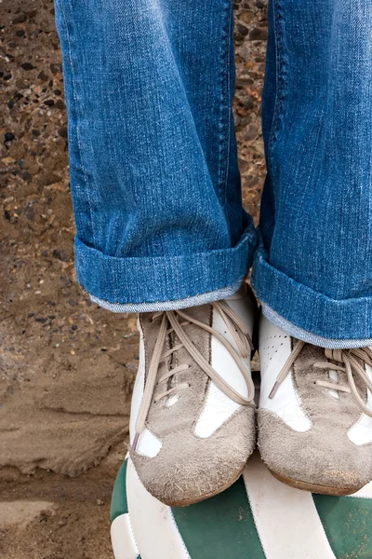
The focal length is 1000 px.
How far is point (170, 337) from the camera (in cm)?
89.8
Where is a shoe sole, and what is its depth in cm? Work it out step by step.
Pixel: (315, 486)
Endpoints: (272, 474), (361, 488)
Size in the image = sqrt((361 - 272)**2 + (488 - 474)**2) = 90 px
Physical size ~ 7.0 cm
Depth = focal length * physical size / size in the image = 1000 * 7.0 / 90 = 77.8 cm
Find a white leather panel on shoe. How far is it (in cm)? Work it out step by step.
Pixel: (224, 370)
Endpoints: (209, 435), (243, 297)
Size in the image = sqrt((243 - 209)**2 + (435 - 297)**2) = 142 px
Physical size ~ 12.2 cm
Depth = focal length * physical size / size in the image = 1000 * 12.2 / 142 = 85.9 cm
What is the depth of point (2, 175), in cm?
120.7
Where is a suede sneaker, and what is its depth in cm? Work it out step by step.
Pixel: (194, 400)
Endpoints: (178, 504), (211, 303)
Size in the image = sqrt((211 - 178)**2 + (504 - 303)**2) = 204 px
Physical size ~ 17.2 cm
Depth = focal length * physical size / size in the image = 1000 * 17.2 / 204 = 84.3 cm
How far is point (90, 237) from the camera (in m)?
0.86
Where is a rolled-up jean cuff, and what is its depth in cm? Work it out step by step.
Pixel: (163, 277)
Endpoints: (79, 282), (250, 265)
Size in the image = sqrt((250 - 79)**2 + (282 - 265)**2) = 172 px
Physical size ~ 14.4 cm
Depth = focal length * physical size / size in the image = 1000 * 14.4 / 172 = 83.7 cm
